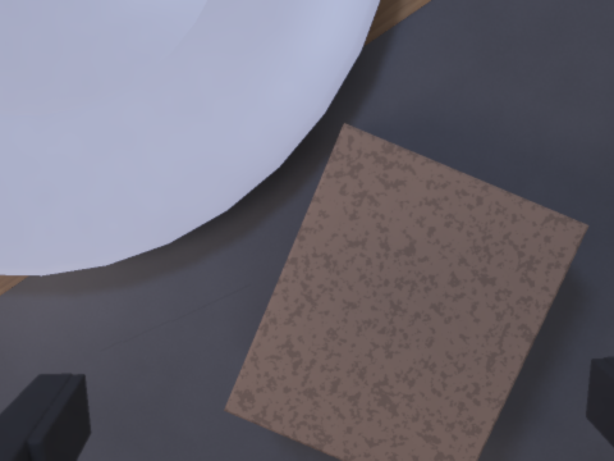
Query: From the camera's viewpoint, is pixel (150, 415) closer in than the box at pixel (402, 309)?
Result: nope
Query: farther from camera: pixel (467, 69) than pixel (557, 241)?
Result: yep
Query: What distance is there between pixel (192, 439) and the box at pixel (402, 309)? Give it in inches. Reply in plain English.
Result: In the real scene, pixel (192, 439) and the box at pixel (402, 309) are separated by 4.2in, point to point.
Query: What's the distance to pixel (543, 424) from the camera position? Give it in inches. Reply in plain English.
Result: The z-distance from the camera to pixel (543, 424) is 9.0in.
